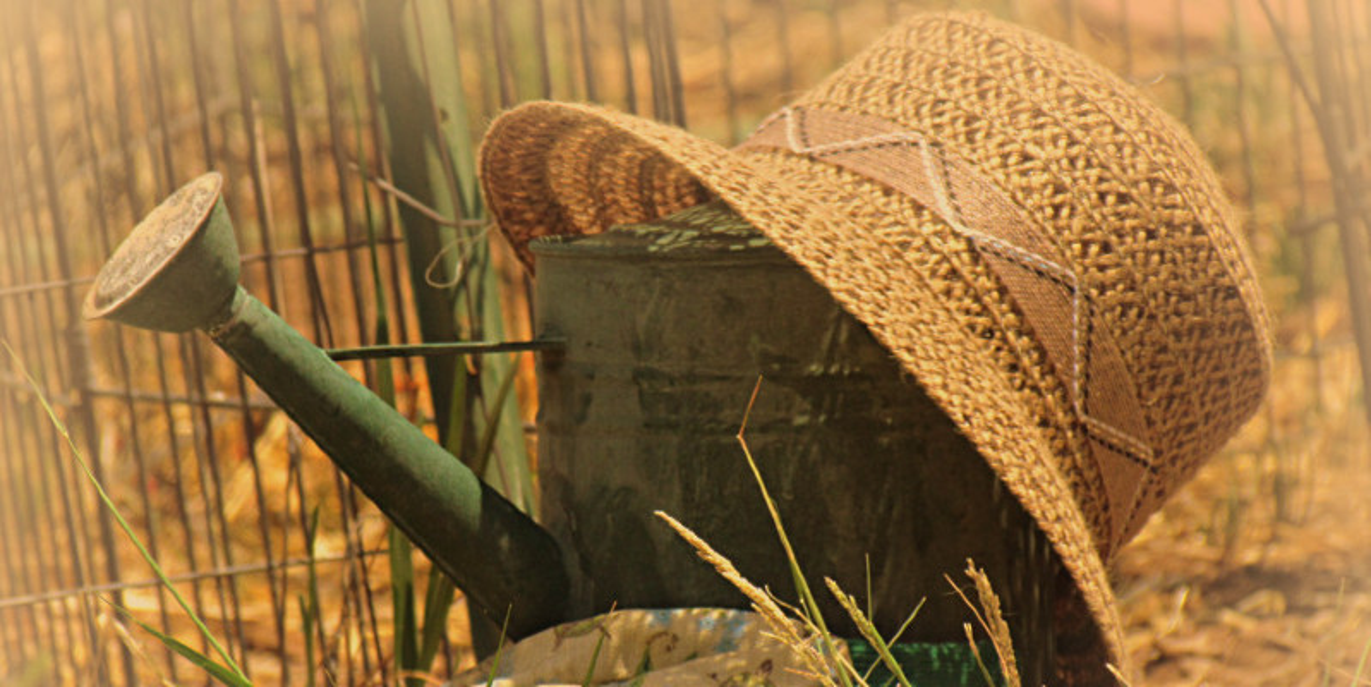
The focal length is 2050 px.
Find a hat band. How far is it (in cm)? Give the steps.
Pixel: (1013, 268)
Endpoints: (797, 107), (1153, 474)
Apparent span = √((1153 − 797)² + (474 − 107)²) = 511 px
Physical span ≈ 18.5 cm
Depth = focal length × physical span / apparent span = 2050 × 18.5 / 511 = 74.2 cm
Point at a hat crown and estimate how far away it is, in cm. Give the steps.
Pixel: (1093, 220)
Endpoints: (934, 14), (1238, 426)
Apparent span = √((1238 − 934)² + (426 − 14)²) = 512 px
Physical span ≈ 18.9 cm
Depth = focal length × physical span / apparent span = 2050 × 18.9 / 512 = 75.7 cm
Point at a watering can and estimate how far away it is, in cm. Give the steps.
Pixel: (642, 435)
Endpoints: (93, 291), (1047, 545)
Apparent span = √((1047 − 93)² + (545 − 291)²) = 987 px
Physical span ≈ 35.7 cm
Depth = focal length × physical span / apparent span = 2050 × 35.7 / 987 = 74.1 cm
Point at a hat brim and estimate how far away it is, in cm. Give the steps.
Pixel: (841, 258)
Endpoints: (527, 103), (1124, 655)
Apparent span = √((1124 − 527)² + (655 − 103)²) = 813 px
Physical span ≈ 28.2 cm
Depth = focal length × physical span / apparent span = 2050 × 28.2 / 813 = 71.1 cm
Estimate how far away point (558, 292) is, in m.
0.777
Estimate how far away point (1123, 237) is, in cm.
73.8
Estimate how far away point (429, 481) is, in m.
0.741
